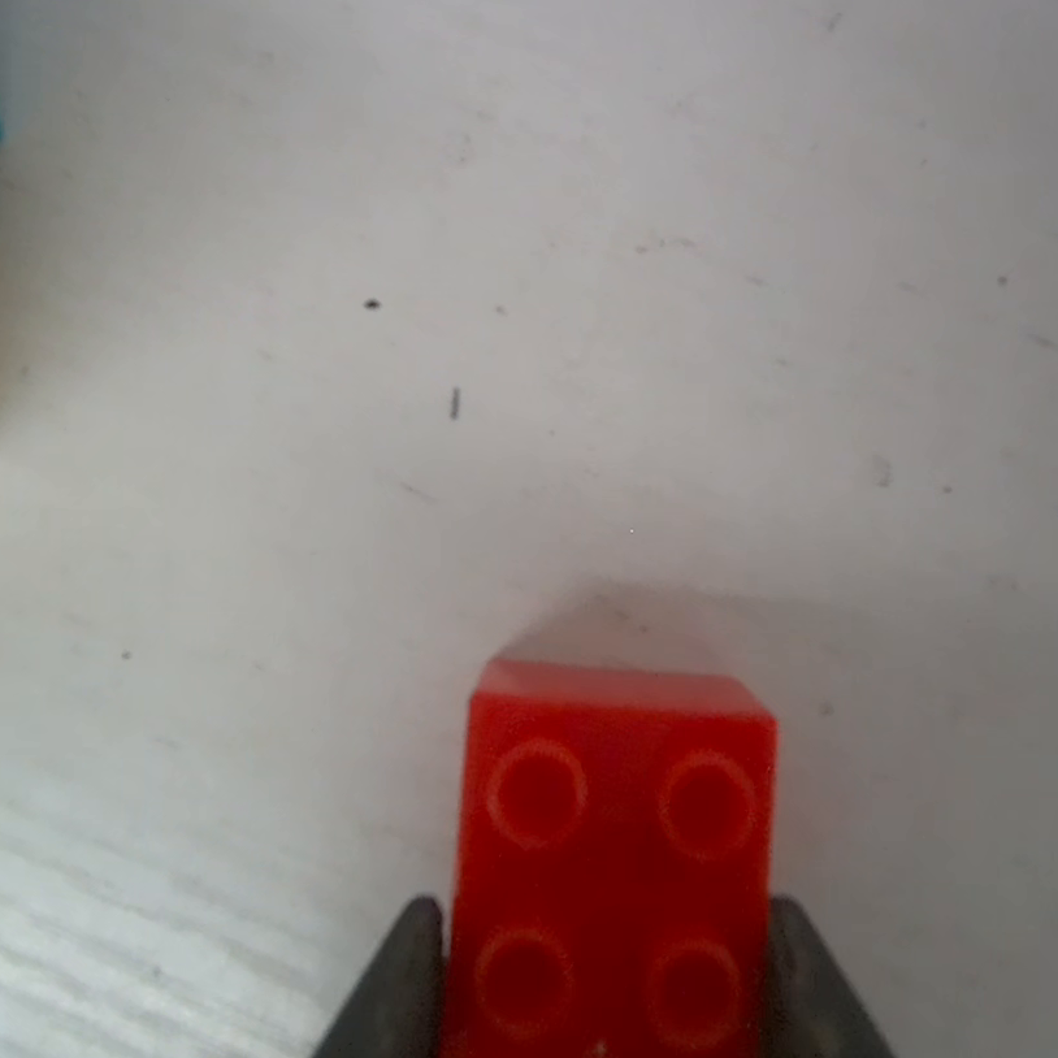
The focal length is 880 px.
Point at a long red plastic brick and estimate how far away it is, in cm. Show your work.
Pixel: (602, 989)
Endpoints: (450, 947), (761, 969)
Span in pixels = √((761 − 450)² + (969 − 947)²) = 312 px
Real span ≈ 2.9 cm
Depth = focal length × real span / span in pixels = 880 × 2.9 / 312 = 8.2 cm
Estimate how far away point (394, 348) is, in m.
0.10
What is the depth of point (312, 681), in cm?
10.3
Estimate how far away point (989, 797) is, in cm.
10.8
